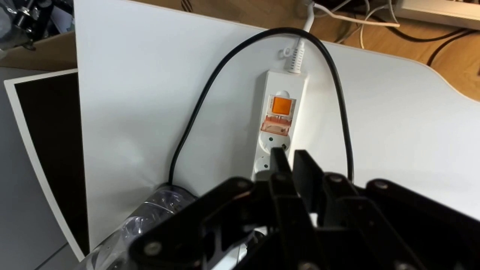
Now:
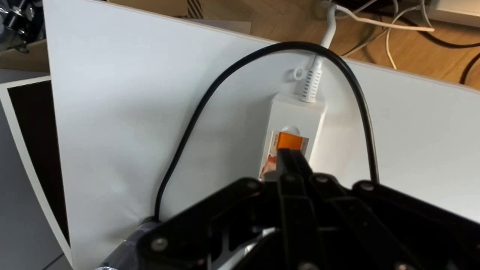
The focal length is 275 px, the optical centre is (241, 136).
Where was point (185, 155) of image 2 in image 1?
[196, 126]
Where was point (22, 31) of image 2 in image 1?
[29, 30]
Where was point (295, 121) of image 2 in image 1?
[286, 87]
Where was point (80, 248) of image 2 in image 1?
[97, 220]
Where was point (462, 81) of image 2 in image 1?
hidden
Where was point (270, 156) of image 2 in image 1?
[267, 116]
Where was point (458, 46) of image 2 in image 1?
[422, 40]
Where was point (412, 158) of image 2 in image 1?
[373, 114]
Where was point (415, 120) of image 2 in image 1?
[373, 85]
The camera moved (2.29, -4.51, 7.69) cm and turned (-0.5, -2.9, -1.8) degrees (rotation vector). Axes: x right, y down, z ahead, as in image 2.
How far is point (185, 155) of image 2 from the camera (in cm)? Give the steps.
Match in image 1: (196, 126)
Lens distortion: small
Corrected for the turn = (196, 126) rotated by (0.5, 2.9, 1.8) degrees = (211, 122)
Shift in y = 122 - 155 = -33 px
Pixels from centre = 122 - 136 = -14 px
Depth = (focal length * move down - pixels from centre * move ahead) / shift = (275 * (-4.51) - (-14) * 7.69) / (-33) = (-1240.25 - (-107.66)) / (-33) = -1132.59 / (-33) = 34.3 cm
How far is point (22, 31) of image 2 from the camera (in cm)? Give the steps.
Match in image 1: (29, 30)
Lens distortion: small
Corrected for the turn = (29, 30) rotated by (0.5, 2.9, 1.8) degrees = (53, 25)
Shift in x = 53 - 22 = 31 px
Pixels from centre = 53 - 241 = -188 px
Depth = (focal length * move right - pixels from centre * move ahead) / shift = (275 * 2.29 - (-188) * 7.69) / 31 = (629.75 - (-1445.72)) / 31 = 2075.47 / 31 = 67.0 cm
